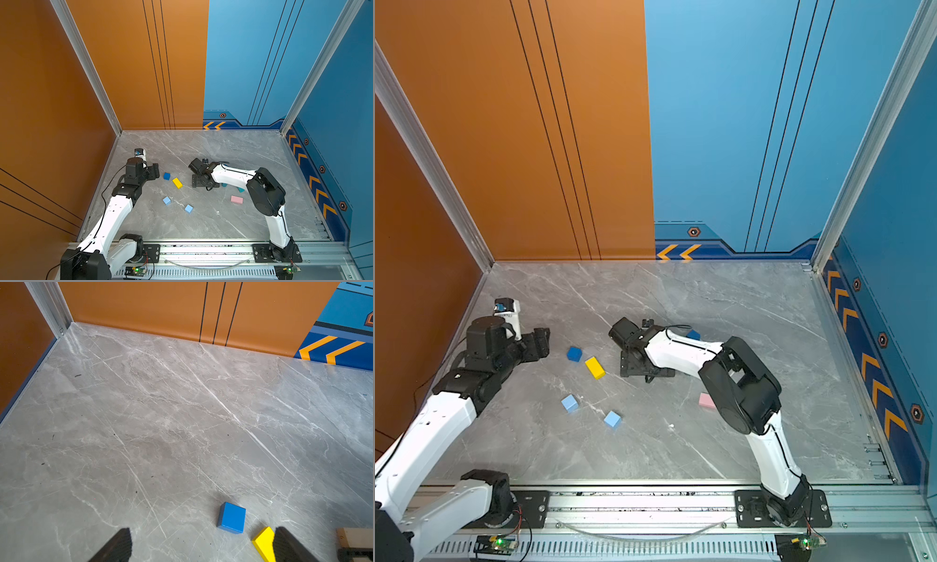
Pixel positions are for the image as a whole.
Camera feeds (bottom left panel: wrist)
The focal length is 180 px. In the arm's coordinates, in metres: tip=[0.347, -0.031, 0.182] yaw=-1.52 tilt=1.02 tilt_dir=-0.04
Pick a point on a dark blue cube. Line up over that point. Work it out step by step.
Dark blue cube: at (232, 517)
Where the gripper would land: (182, 548)
Gap right in the picture ≈ 0.063 m
Gap up in the picture ≈ 0.032 m
Picture right, in the arm's axes = (cos(yaw), sin(yaw)) = (cos(-1.52), sin(-1.52)) = (0.051, -0.999)
Picture up, in the arm's axes = (-sin(yaw), cos(yaw)) = (0.999, 0.051)
Move = gap right · picture right + gap up · picture up = 0.063 · (0.051, -0.999) + 0.032 · (0.999, 0.051) = (0.035, -0.061) m
Target = tip + move = (0.347, -0.031) + (0.035, -0.061) = (0.382, -0.092) m
Distance to move = √(0.035² + (-0.061)²) = 0.070 m
Lined up before moving (within 0.02 m)? 0.070 ≥ 0.02, so no
